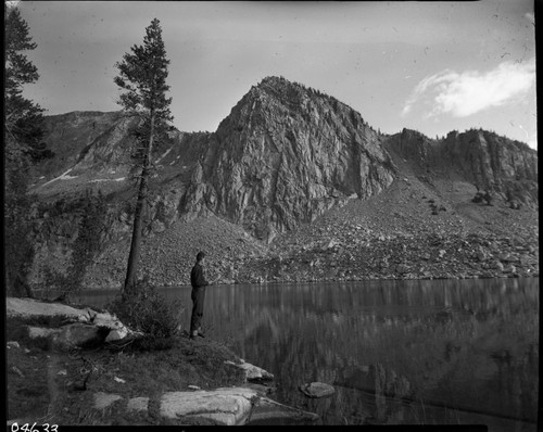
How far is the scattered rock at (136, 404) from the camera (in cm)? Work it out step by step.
Endpoints: (127, 404), (148, 404)
Real size ≈ 27.2 cm
Size in the image = 148 - 127 = 21 px
Focal length ≈ 360 px
Distance from the camera = focal length · real size / size in the image = 360 · 27.2 / 21 = 466.3 cm
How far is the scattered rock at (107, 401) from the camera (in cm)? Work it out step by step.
Endpoints: (93, 399), (122, 399)
Real size ≈ 38.2 cm
Size in the image = 122 - 93 = 29 px
Distance from the camera = focal length · real size / size in the image = 360 · 38.2 / 29 = 474.2 cm
